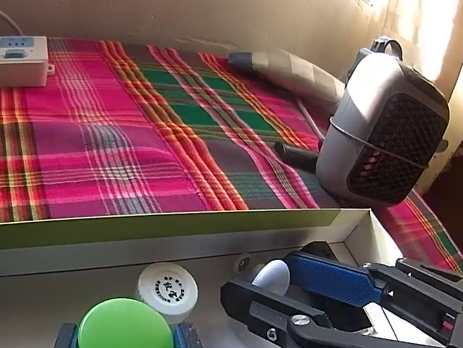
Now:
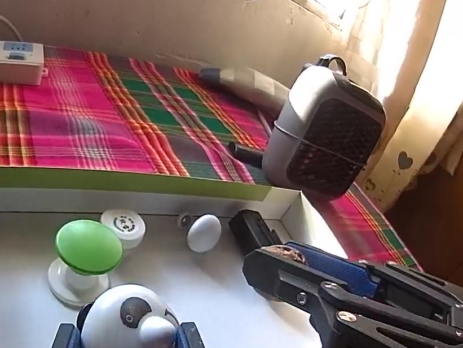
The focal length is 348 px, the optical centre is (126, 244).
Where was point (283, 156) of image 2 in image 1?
[342, 162]
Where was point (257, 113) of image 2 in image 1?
[296, 102]
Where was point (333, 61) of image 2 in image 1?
[388, 45]
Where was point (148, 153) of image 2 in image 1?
[186, 167]
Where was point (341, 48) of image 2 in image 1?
[375, 25]
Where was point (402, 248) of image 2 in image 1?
[456, 252]
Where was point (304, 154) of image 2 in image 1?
[367, 159]
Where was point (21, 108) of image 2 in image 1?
[23, 119]
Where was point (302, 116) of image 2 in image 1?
[366, 115]
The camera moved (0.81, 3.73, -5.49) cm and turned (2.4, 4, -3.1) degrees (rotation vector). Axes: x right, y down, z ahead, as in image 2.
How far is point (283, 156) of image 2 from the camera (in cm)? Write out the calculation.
In image 1: (342, 162)
Lens distortion: too large to triangulate
Depth ≈ 29.8 cm
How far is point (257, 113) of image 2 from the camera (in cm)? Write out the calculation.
In image 1: (296, 102)
Lens distortion: too large to triangulate
Depth ≈ 47.0 cm
